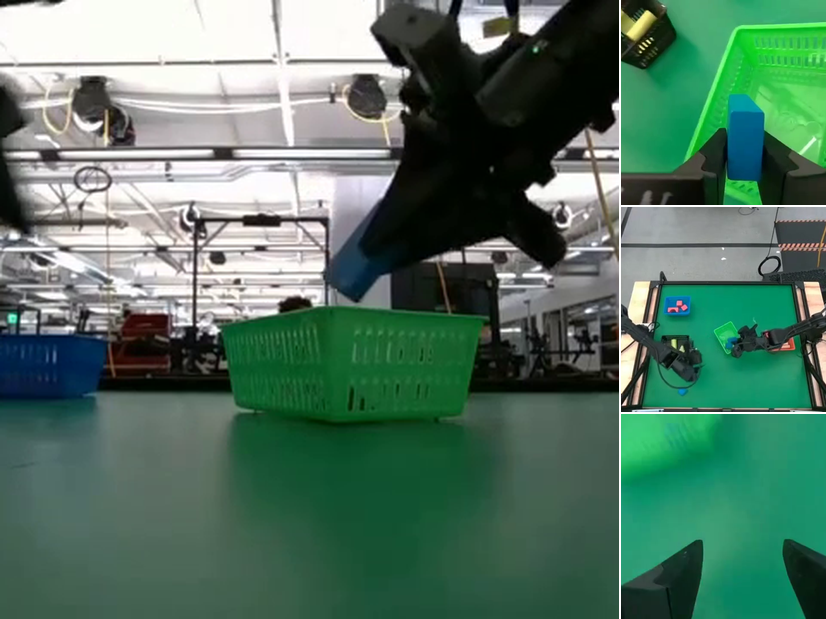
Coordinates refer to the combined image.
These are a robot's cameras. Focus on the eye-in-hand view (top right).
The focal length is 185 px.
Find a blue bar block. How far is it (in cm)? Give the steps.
Position in the image: (745, 123)
Edges: (727, 137), (763, 137)
Apparent size = 763 − 727 = 36 px
Actual size ≈ 1.5 cm
Depth = focal length × actual size ÷ apparent size = 185 × 1.5 ÷ 36 = 7.7 cm
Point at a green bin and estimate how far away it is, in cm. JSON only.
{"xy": [802, 85], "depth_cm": 19.3}
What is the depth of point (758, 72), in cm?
21.5
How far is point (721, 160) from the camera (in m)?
0.069
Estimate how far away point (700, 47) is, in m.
0.284
